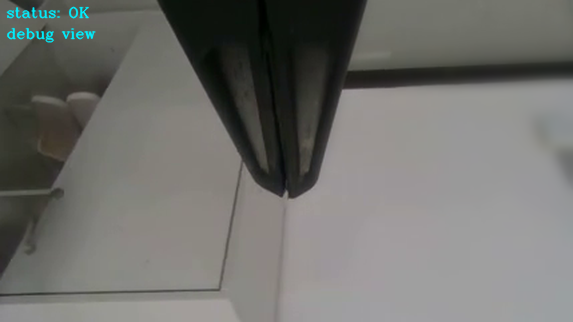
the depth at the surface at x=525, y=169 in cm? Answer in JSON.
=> {"result_cm": 75.4}
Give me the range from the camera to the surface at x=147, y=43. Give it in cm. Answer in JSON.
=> {"result_cm": 72.5}
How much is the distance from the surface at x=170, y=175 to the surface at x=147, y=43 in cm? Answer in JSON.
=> {"result_cm": 33.2}
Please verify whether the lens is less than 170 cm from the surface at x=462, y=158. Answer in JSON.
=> {"result": true}
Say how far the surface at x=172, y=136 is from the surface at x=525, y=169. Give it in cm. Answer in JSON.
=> {"result_cm": 60.8}
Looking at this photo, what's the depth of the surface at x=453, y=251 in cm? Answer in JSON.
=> {"result_cm": 66.2}
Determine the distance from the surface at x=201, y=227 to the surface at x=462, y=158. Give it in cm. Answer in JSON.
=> {"result_cm": 55.3}
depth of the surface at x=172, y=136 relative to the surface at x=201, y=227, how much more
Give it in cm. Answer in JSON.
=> {"result_cm": 10.7}
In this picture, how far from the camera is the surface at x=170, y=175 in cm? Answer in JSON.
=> {"result_cm": 48.5}
